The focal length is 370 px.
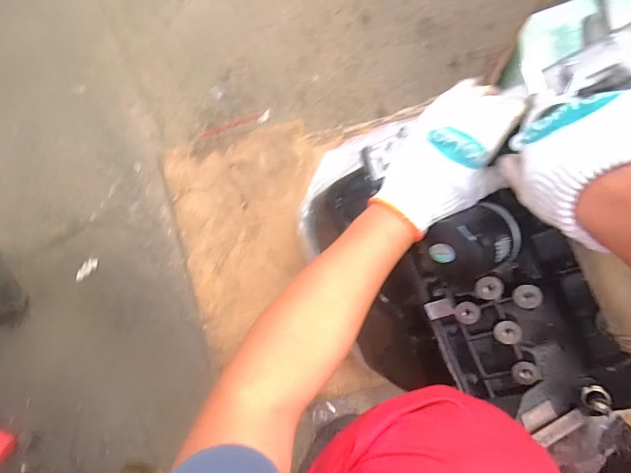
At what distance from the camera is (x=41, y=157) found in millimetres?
598

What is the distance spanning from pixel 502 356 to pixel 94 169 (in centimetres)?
65.6

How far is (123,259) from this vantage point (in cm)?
60.5

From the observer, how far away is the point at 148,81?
25.52 inches

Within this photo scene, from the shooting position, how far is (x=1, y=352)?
602 mm

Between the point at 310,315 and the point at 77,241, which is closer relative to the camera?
the point at 310,315

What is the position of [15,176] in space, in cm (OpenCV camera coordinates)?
(-49.2, -9.9, 59.6)

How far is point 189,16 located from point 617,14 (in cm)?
62.8

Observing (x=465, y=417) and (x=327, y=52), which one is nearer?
(x=465, y=417)

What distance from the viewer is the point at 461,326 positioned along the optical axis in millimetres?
417

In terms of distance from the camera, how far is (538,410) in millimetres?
398

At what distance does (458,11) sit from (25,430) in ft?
3.360

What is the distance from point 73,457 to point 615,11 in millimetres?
965

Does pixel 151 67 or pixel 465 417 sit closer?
pixel 465 417

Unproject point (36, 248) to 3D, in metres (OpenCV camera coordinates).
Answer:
(-0.467, 0.019, 0.607)

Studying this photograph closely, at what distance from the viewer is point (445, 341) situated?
0.423 metres

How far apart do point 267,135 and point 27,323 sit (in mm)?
512

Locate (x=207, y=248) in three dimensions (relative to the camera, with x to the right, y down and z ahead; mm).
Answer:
(-182, 20, 617)

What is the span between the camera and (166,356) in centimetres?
61.1

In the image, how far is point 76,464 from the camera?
0.597 meters

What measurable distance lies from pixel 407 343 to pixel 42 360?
624 mm
